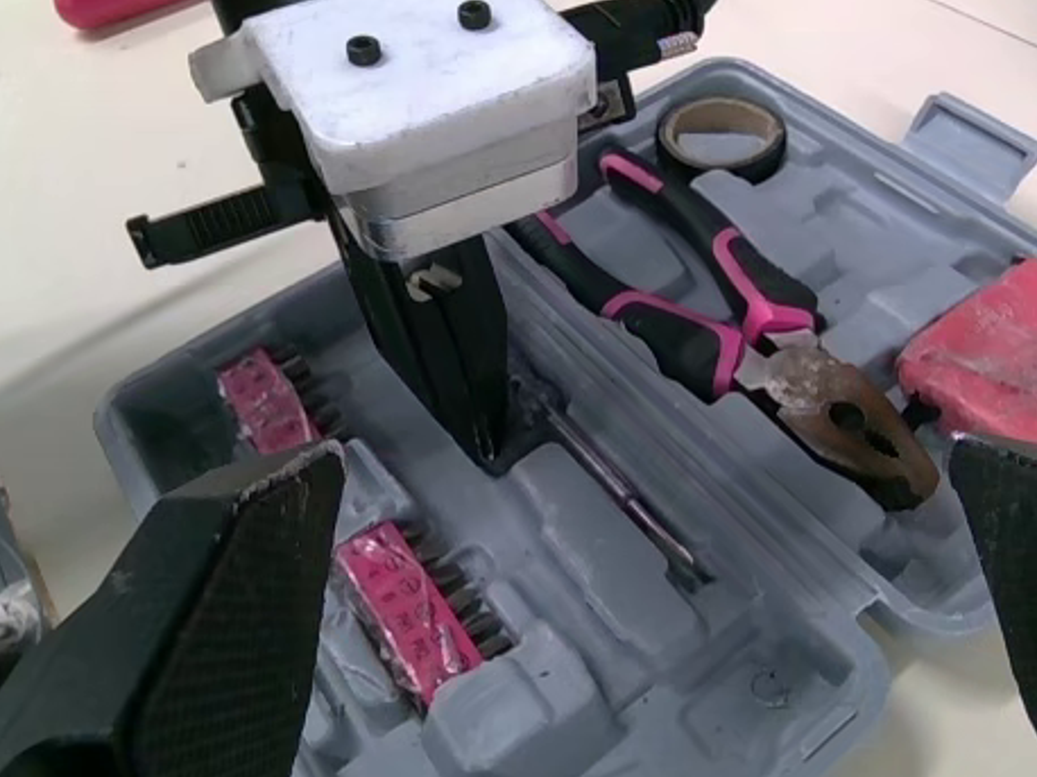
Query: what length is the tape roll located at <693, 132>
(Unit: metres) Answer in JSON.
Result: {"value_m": 0.042}
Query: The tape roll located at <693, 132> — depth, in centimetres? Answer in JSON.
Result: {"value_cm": 31.0}
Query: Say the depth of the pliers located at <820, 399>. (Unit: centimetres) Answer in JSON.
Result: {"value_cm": 23.1}
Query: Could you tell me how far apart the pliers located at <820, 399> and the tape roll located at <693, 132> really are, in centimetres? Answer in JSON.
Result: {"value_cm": 12.5}
